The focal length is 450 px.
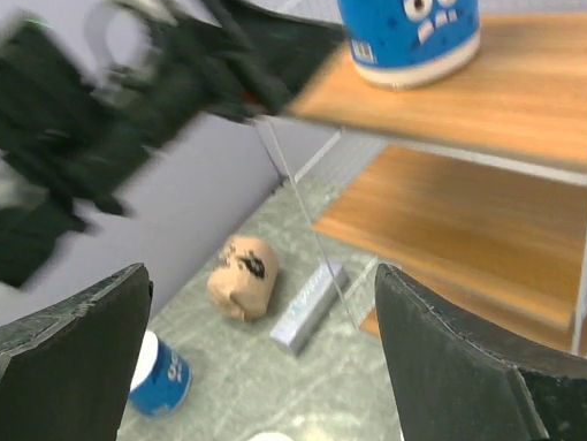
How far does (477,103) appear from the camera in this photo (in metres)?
0.347

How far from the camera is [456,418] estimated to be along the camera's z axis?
8.1 cm

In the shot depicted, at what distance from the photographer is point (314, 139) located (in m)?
0.929

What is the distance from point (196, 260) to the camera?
987 millimetres

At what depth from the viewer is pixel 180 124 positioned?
0.303 m

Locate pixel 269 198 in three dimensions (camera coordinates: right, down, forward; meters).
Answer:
(-0.055, -0.051, 1.049)

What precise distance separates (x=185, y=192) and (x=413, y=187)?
52.5cm

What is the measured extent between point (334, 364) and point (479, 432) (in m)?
0.656

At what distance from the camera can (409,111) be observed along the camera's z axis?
14.54 inches

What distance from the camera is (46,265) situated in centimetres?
29.3

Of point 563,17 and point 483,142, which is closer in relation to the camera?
point 483,142

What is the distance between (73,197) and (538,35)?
15.36 inches

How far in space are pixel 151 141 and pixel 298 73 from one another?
4.28 inches

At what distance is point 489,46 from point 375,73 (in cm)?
10.2

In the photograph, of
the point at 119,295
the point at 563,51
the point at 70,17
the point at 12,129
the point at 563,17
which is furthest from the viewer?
the point at 70,17

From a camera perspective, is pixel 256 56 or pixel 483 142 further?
pixel 483 142

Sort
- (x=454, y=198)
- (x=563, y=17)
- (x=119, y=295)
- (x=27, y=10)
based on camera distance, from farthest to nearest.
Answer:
(x=27, y=10) → (x=454, y=198) → (x=563, y=17) → (x=119, y=295)

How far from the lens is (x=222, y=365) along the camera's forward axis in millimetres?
768

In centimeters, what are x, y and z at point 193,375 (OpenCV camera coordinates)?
(-17.2, 26.7, 77.2)

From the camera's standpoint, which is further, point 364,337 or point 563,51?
point 364,337

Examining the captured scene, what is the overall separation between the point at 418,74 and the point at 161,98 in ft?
0.706

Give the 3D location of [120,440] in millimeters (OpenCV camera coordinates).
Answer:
(-286, 363, 733)

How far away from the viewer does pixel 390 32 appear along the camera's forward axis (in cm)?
36.2
